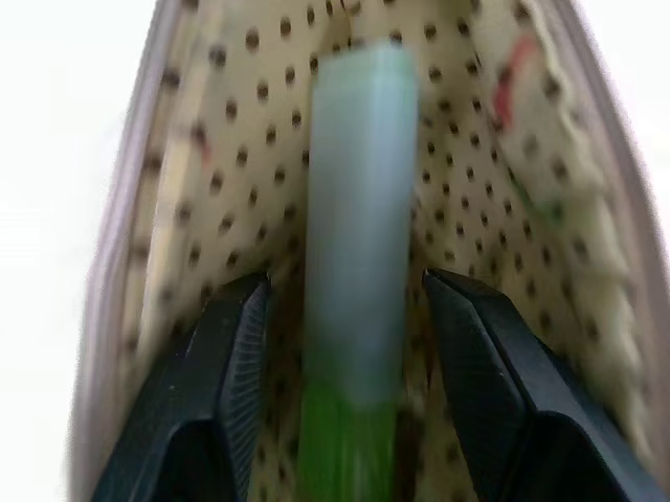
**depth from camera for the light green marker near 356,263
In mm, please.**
88

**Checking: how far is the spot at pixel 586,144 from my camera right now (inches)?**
2.6

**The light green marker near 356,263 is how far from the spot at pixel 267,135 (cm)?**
3.7

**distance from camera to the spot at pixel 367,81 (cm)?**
8.4

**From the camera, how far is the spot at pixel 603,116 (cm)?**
6.6

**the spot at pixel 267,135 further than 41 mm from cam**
Yes

